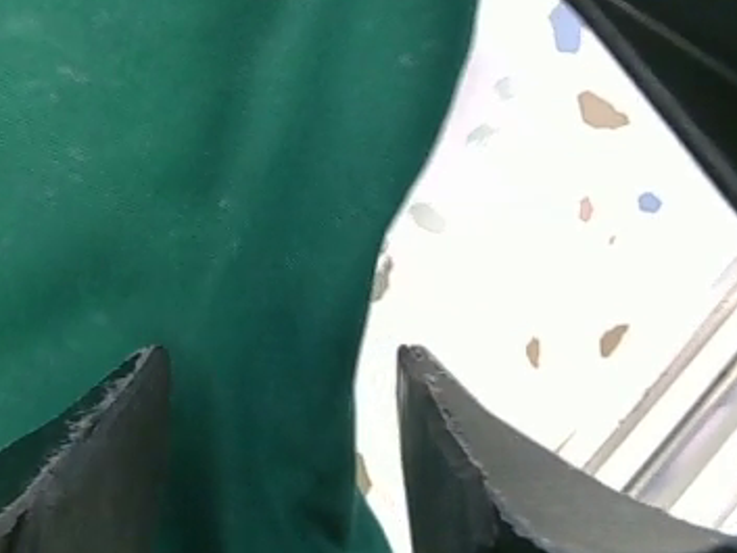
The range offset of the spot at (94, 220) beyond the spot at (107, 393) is 0.043 meters.
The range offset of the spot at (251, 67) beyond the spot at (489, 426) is 0.061 meters.
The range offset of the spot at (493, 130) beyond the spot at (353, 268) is 0.040 meters.
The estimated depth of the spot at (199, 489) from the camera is 0.178 meters.
